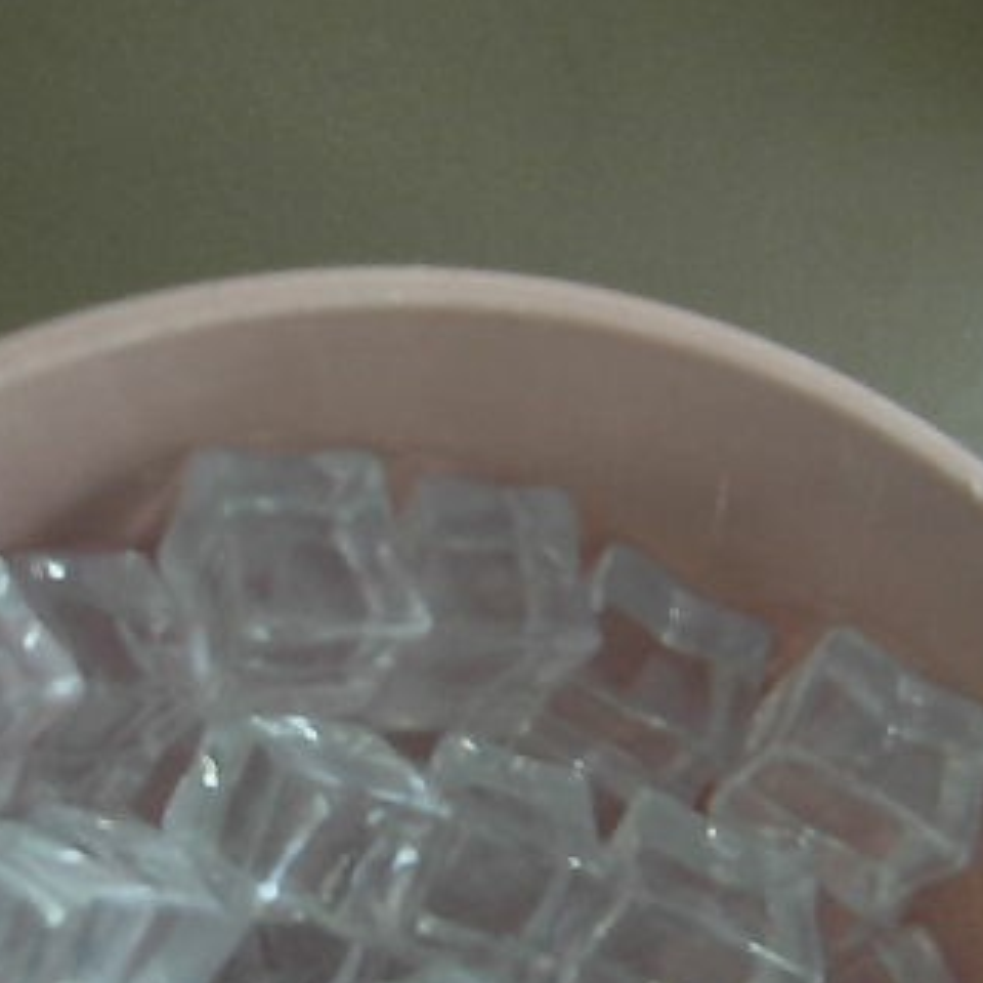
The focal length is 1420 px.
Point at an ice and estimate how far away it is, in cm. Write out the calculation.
Location: (870, 760)
Edge pixels: (760, 715), (974, 842)
Span in the image = √((974 − 760)² + (842 − 715)²) = 249 px
Actual span ≈ 2.9 cm
Depth = focal length × actual span ÷ span in the image = 1420 × 2.9 ÷ 249 = 16.5 cm
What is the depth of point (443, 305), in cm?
12.7
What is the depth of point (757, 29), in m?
0.249
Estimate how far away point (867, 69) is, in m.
0.254
